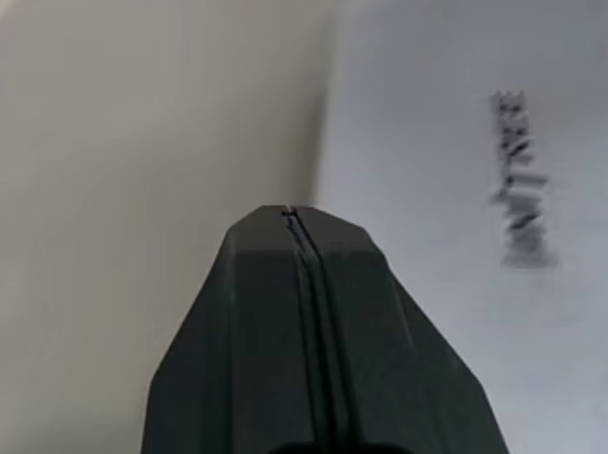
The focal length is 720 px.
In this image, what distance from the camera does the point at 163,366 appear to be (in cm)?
6.7

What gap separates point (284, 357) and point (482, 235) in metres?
0.07

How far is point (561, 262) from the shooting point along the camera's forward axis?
12.6cm

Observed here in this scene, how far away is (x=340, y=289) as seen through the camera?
0.07 meters

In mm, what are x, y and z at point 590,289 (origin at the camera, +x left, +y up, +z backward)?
(-47, -10, -123)

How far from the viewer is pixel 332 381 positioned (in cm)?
6.4

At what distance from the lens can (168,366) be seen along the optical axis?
6.7 centimetres

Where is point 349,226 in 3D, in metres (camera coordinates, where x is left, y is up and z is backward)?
(-0.005, 0.000, -0.083)

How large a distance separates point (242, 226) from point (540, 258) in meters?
0.07

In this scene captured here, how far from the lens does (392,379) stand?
0.06 metres

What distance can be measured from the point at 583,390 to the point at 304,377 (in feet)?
0.22

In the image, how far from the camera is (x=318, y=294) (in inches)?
2.74

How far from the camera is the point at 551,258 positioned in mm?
127

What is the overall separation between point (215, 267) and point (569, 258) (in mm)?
74

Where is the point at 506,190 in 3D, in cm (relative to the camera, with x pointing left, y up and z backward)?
(-3.8, 0.7, -13.7)

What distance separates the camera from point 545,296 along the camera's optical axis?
0.12 metres
